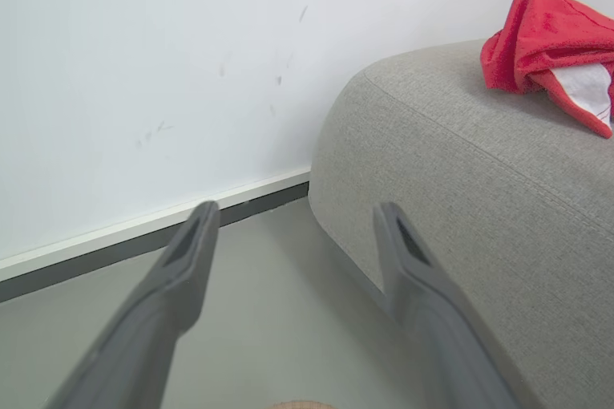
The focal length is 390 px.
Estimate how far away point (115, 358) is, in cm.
6.5
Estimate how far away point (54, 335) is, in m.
0.49
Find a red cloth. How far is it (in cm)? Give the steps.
Location: (558, 34)
Edge pixels: (565, 110), (605, 17)
Size in pixels = √((605 - 565)² + (110 - 17)²) = 101 px
Real size ≈ 9.1 cm
Distance = focal length · real size / size in pixels = 390 · 9.1 / 101 = 35.1 cm
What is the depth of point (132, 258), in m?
0.60
